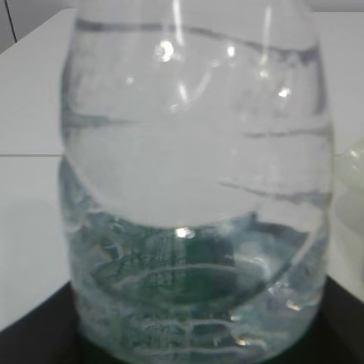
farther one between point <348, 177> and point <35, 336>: point <348, 177>
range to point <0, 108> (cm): 39.0
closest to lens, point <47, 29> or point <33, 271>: point <33, 271>
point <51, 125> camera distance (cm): 35.8
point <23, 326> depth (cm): 7.6
